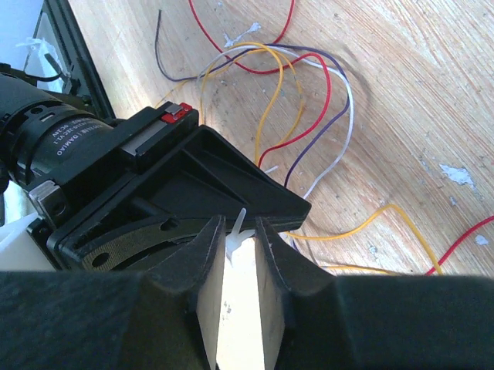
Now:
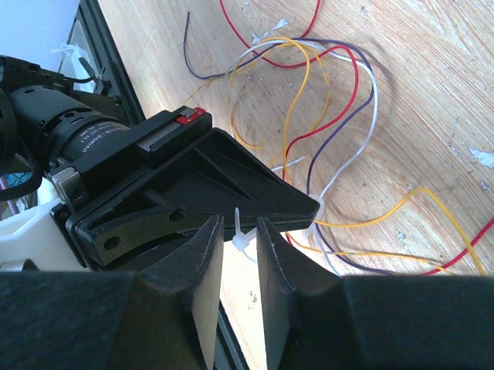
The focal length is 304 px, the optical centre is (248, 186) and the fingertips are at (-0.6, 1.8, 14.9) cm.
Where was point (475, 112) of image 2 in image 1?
[445, 127]
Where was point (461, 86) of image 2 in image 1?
[432, 100]
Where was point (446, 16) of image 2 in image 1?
[417, 28]
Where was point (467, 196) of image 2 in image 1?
[437, 211]
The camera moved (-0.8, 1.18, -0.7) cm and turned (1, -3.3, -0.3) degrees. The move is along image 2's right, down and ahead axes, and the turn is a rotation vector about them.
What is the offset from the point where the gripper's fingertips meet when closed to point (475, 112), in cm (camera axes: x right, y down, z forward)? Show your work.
Same point in image 1: (445, 127)
Lens distortion: small
Without the rotation = (445, 127) rotated by (-1, 3.3, 0.3) degrees = (470, 131)
Disparity in y = 131 - 112 = 19 px
Pixels from centre = 131 - 186 = -55 px
Depth = (focal length · move down - pixels from centre · move ahead) / disparity = (304 · 1.18 - (-55) · (-0.7)) / 19 = (358.72 - 38.5) / 19 = 320.22 / 19 = 16.9 cm
Right of the camera ≈ 12.8 cm
Down from the camera ≈ -4.1 cm
From the fingertips = (right, down, depth) - fingertips = (12.8, -4.1, 16.9) - (-0.6, 1.8, 14.9) = (13.4, -5.9, 2.0) cm
Is that point where the fingertips would close? no
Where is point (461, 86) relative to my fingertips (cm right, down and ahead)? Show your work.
Same point in image 1: (432, 100)
Lens distortion: small
Without the rotation = (432, 100) rotated by (-1, 3.3, 0.3) degrees = (456, 104)
Disparity in y = 104 - 86 = 18 px
Pixels from centre = 104 - 186 = -82 px
Depth = (focal length · move down - pixels from centre · move ahead) / disparity = (304 · 1.18 - (-82) · (-0.7)) / 18 = (358.72 - 57.4) / 18 = 301.32 / 18 = 16.7 cm
Right of the camera ≈ 11.9 cm
Down from the camera ≈ -5.6 cm
From the fingertips = (right, down, depth) - fingertips = (11.9, -5.6, 16.7) - (-0.6, 1.8, 14.9) = (12.5, -7.4, 1.8) cm
Is that point where the fingertips would close? no
